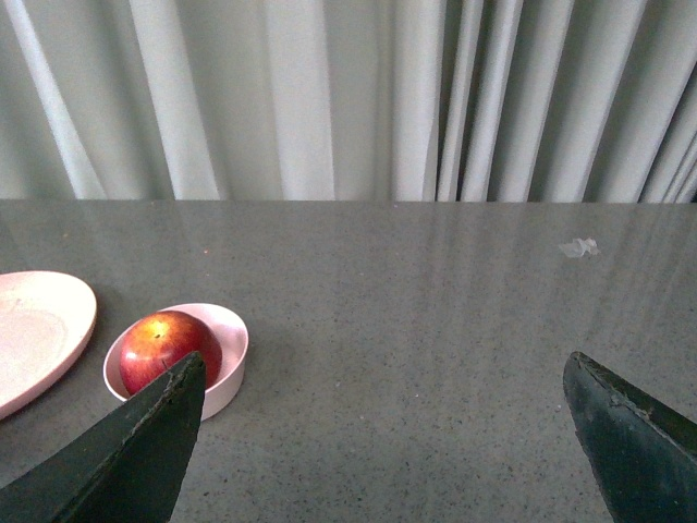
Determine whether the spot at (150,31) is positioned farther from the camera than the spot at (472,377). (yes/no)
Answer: Yes.
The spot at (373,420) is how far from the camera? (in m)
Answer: 0.363 m.
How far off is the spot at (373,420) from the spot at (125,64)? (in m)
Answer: 0.610 m.
